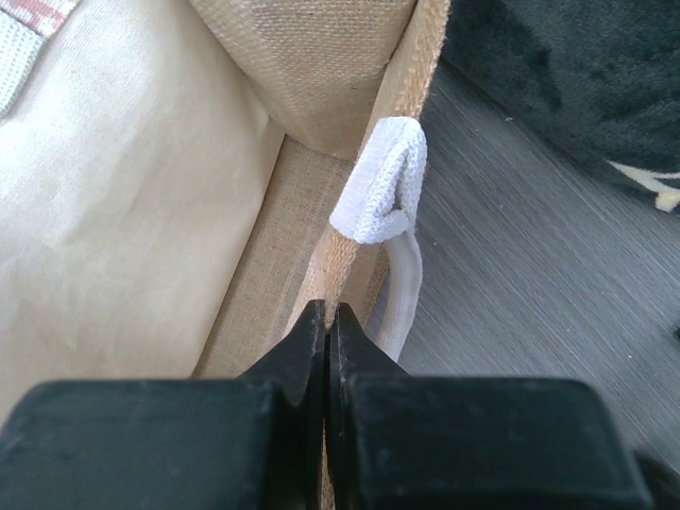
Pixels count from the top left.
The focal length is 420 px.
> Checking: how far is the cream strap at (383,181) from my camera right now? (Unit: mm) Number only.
109
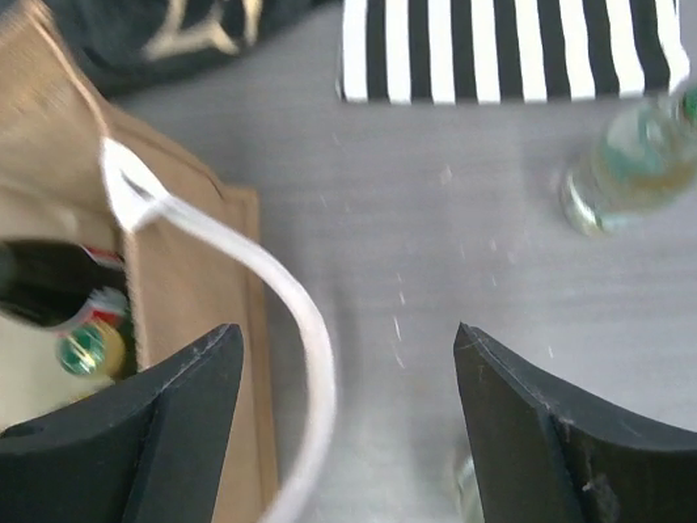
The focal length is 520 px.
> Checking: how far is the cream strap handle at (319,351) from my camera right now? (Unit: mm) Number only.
308
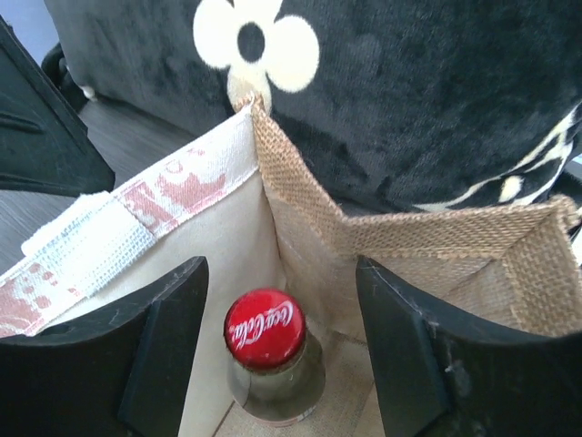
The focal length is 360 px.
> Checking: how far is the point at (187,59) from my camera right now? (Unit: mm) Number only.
291
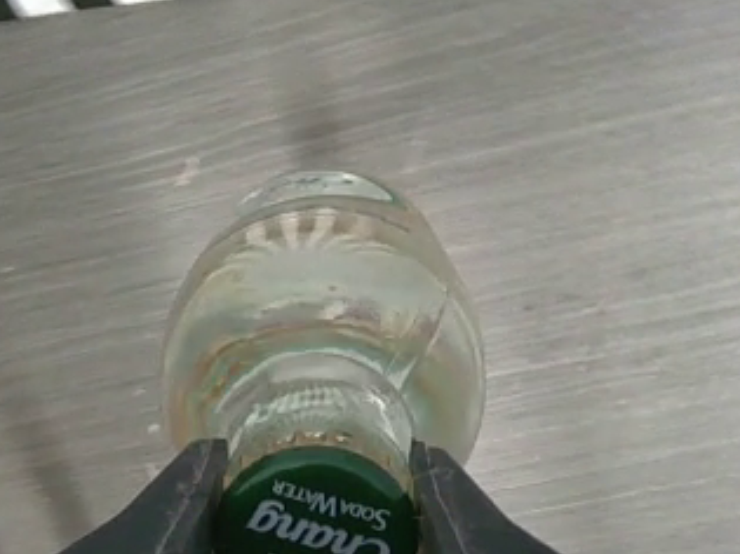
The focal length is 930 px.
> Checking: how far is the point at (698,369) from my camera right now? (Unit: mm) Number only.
380
